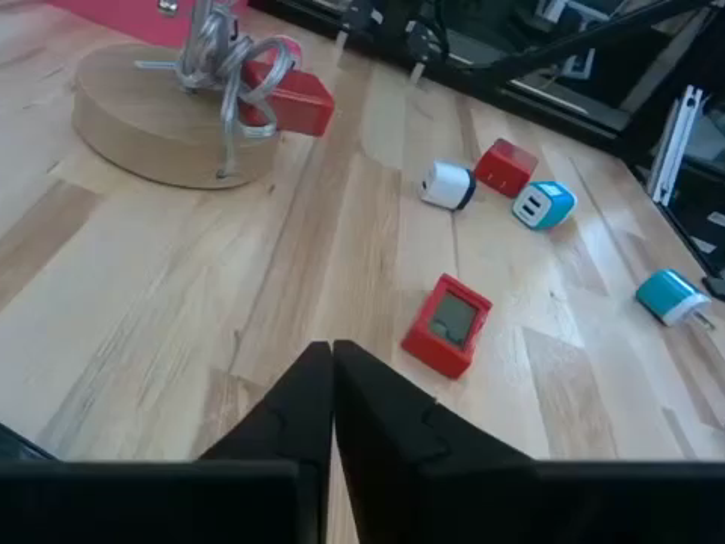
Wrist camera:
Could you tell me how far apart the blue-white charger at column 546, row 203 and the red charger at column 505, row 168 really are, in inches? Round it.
2in
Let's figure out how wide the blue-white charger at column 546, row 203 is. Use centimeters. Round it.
4cm
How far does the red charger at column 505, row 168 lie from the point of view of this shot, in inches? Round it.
18in
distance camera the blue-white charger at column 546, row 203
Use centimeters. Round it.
41cm
